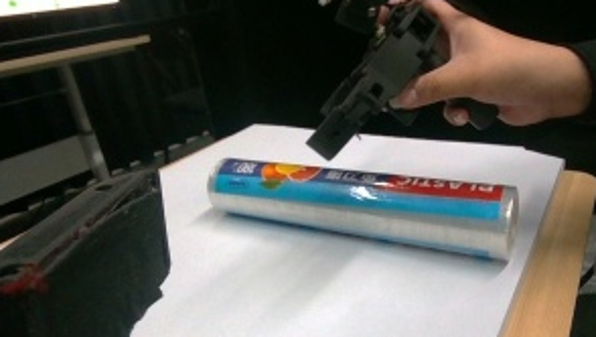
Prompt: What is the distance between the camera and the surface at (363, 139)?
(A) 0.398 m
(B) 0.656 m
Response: B

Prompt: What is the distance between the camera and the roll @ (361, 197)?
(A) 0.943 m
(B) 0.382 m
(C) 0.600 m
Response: B

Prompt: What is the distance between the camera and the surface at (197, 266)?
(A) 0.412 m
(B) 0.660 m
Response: A

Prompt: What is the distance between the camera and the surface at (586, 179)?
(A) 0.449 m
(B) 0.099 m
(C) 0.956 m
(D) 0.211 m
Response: A

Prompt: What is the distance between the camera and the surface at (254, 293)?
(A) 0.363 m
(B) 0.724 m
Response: A

